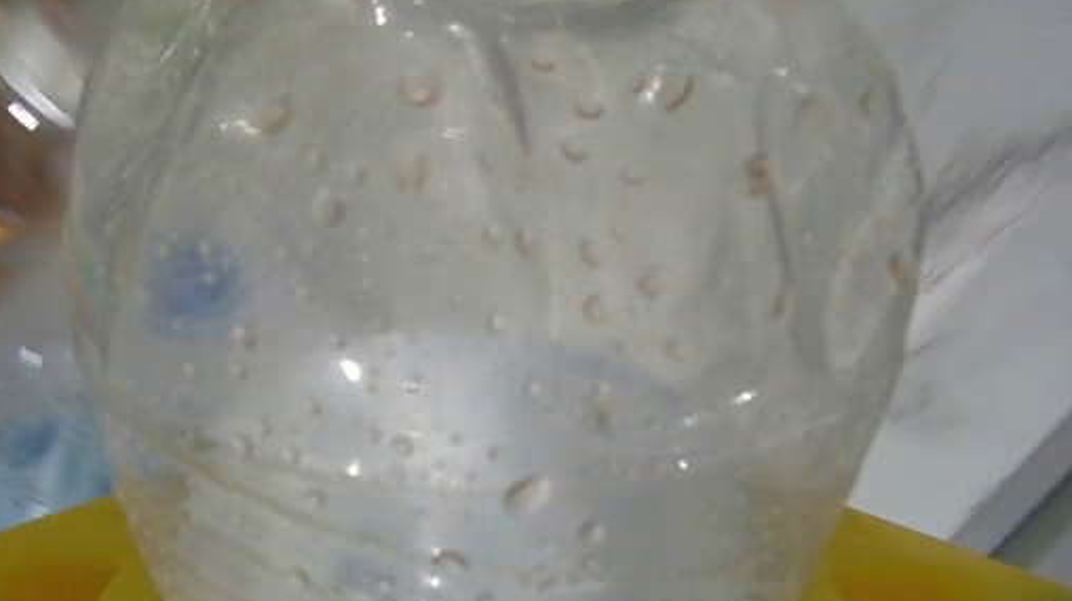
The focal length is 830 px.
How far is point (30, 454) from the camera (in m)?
0.246
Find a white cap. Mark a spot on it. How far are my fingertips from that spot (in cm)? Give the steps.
Where the fingertips would meet: pixel (469, 515), depth ~ 9.5 cm
White cap: pixel (30, 51), depth ~ 19.1 cm
Forward = object depth - fingertip depth = 19.1 - 9.5 = 9.6 cm
Right of the fingertips ~ -10.1 cm
Down from the fingertips ~ -7.8 cm
Total distance = sqrt(forward**2 + right**2 + down**2) = sqrt(9.6**2 + (-10.1)**2 + (-7.8)**2) = 16.0 cm
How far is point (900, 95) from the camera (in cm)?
19.8
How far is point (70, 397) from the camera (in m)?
0.242
